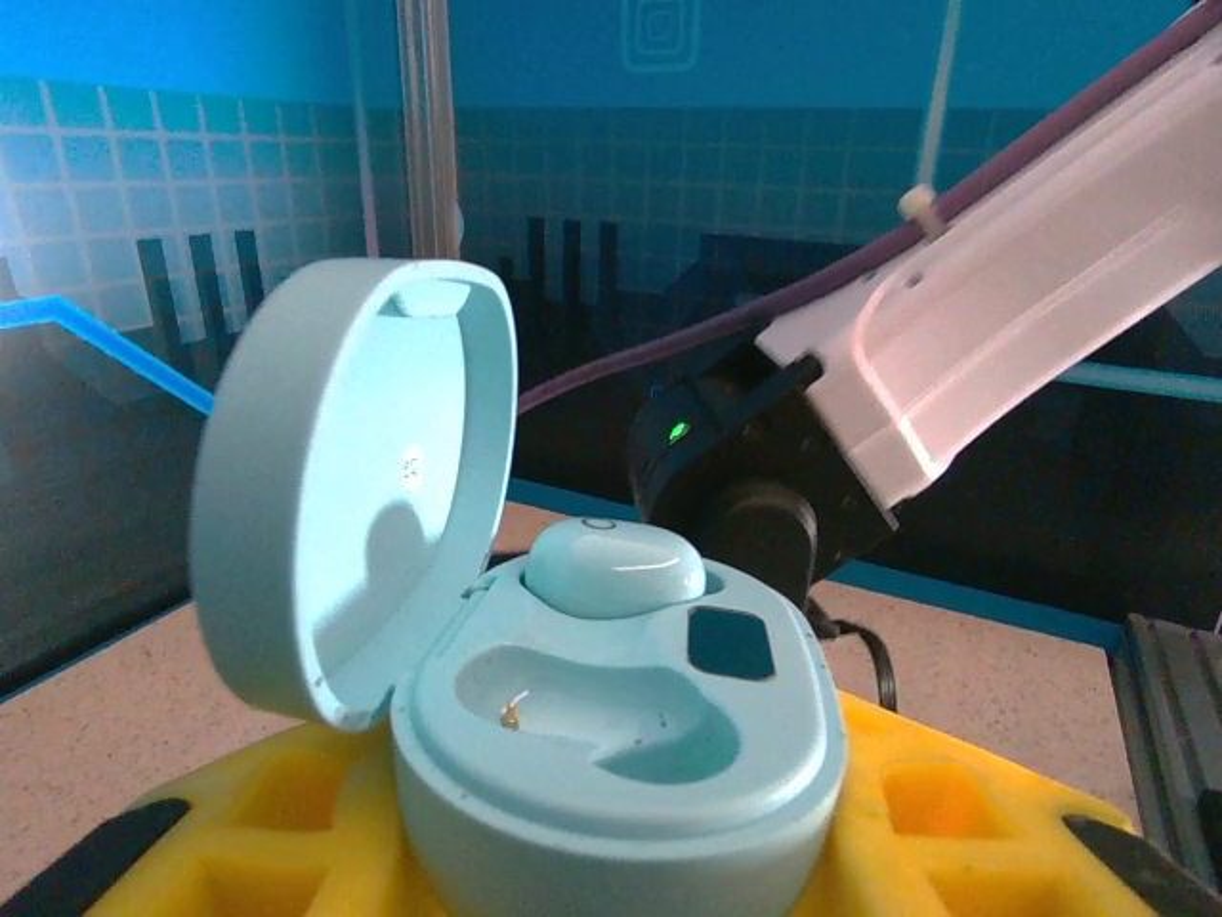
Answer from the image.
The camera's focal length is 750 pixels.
Rotate this picture by 180°. Which side is the pale blue earbud located at (x=596, y=568) on relative to the lid, right or left?

left

If a zoomed-in crop is centered on the lid and I want it on the pale blue earbud located at (x=596, y=568) instead, which way do I slide the crop, left or right?

right

